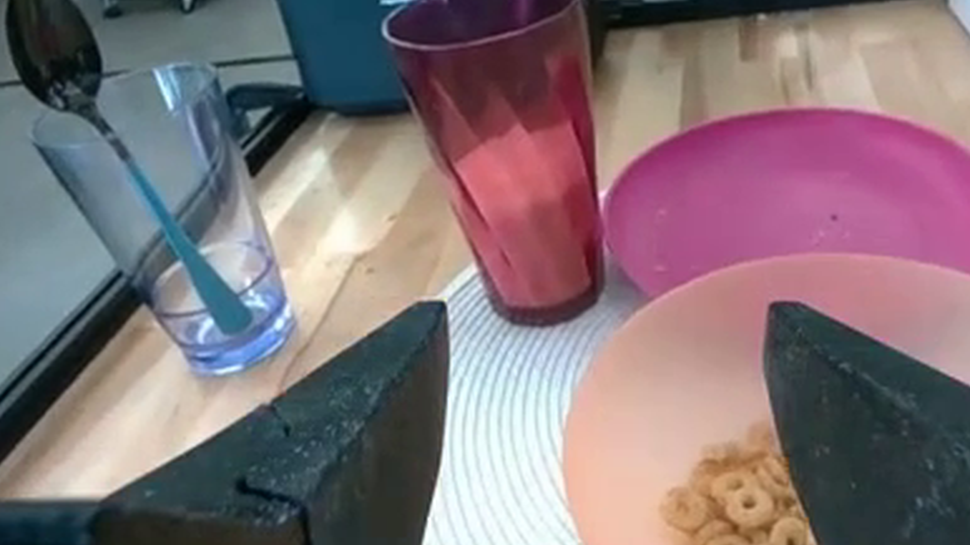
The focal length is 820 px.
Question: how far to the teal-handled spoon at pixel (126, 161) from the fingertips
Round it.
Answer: 32cm

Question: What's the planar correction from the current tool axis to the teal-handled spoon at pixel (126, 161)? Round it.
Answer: left: 19cm, then down: 5cm

